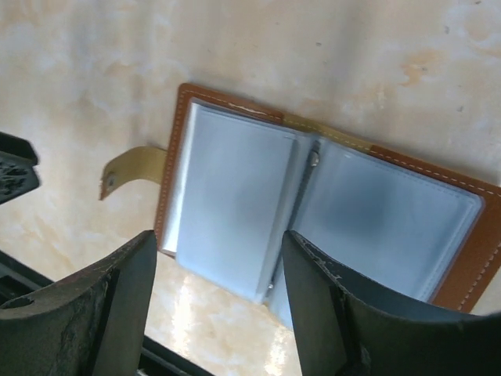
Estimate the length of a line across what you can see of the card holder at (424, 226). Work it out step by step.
Actual size: about 17.5 cm
Edges: (117, 157), (485, 287)
Size in pixels = sqrt((485 - 117)^2 + (287 - 157)^2) = 390 px
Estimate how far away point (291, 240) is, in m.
0.132
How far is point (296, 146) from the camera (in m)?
0.152
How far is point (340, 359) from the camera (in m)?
0.077
